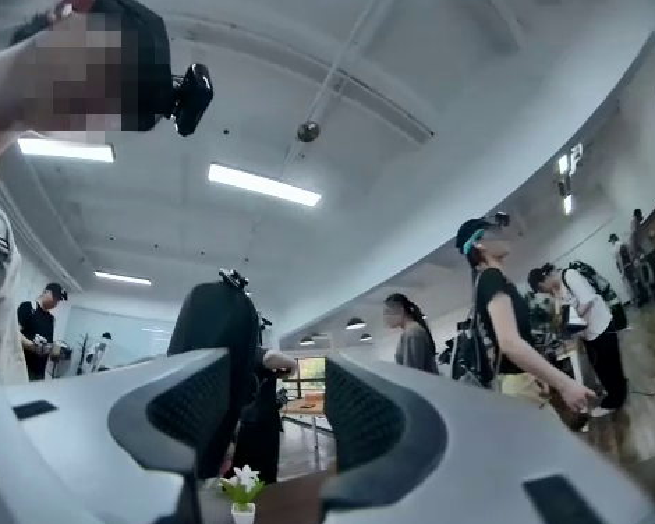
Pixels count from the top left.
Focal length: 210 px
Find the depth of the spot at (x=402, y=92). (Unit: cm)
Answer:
Roughly 189.6 centimetres from the viewpoint.
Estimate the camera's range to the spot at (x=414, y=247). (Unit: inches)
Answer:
Estimated at 103.4 inches.
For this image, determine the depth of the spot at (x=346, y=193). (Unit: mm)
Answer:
Roughly 3357 millimetres from the viewpoint.
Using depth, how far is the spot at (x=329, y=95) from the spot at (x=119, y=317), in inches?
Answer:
Around 251.2 inches, point to point.
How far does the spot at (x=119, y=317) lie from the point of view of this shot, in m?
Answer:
3.594 metres or so.
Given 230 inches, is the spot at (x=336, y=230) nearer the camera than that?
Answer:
Yes
